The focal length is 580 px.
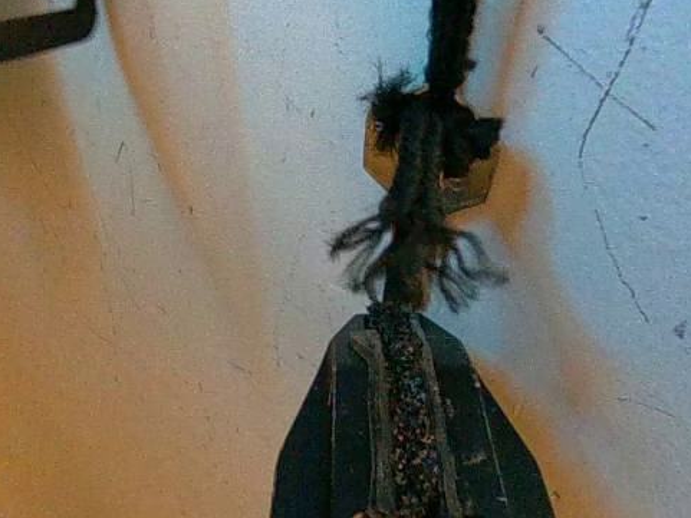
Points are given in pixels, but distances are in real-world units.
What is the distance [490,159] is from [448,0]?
24 mm

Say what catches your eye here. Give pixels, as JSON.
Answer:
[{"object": "black cord", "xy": [427, 95]}]

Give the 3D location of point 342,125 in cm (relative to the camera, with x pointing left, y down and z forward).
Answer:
(0.1, -2.6, 11.3)

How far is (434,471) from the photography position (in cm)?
7.1

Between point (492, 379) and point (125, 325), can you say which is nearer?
point (492, 379)

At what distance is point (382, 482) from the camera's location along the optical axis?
0.226ft

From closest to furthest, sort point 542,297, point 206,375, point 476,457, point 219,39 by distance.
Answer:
point 476,457 → point 542,297 → point 219,39 → point 206,375

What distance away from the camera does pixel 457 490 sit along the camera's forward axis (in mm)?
69

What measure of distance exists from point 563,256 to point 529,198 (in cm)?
1.1

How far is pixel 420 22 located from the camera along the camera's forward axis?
93 millimetres

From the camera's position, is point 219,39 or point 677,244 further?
point 219,39

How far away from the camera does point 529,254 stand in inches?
3.90

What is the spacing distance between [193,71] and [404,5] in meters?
0.063

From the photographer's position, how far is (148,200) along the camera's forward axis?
0.577 ft

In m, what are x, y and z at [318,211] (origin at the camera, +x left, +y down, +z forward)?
(0.006, -0.010, 0.128)

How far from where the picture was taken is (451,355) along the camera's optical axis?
0.286 feet

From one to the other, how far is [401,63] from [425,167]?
2.2 centimetres

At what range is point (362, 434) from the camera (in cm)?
7.4
